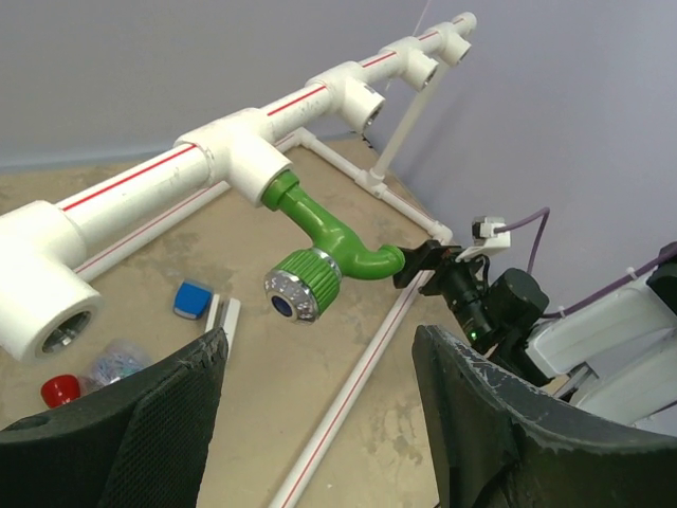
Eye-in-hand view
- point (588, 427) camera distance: 6.9 cm
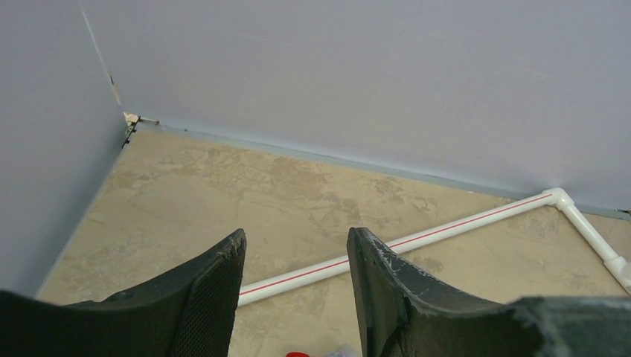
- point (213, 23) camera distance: 45.3 cm
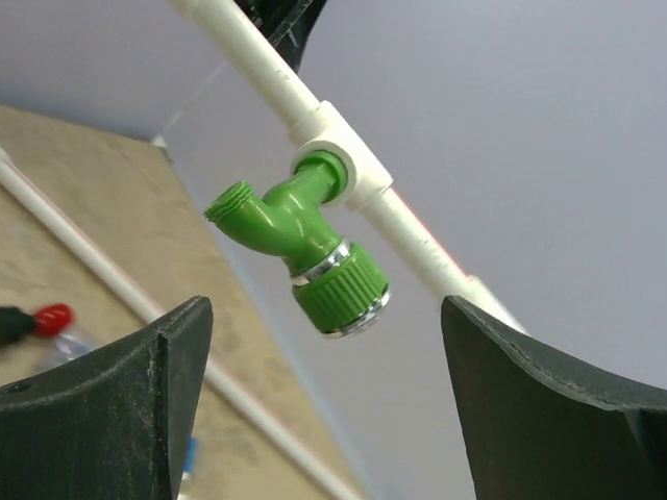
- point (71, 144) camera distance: 69.0 cm
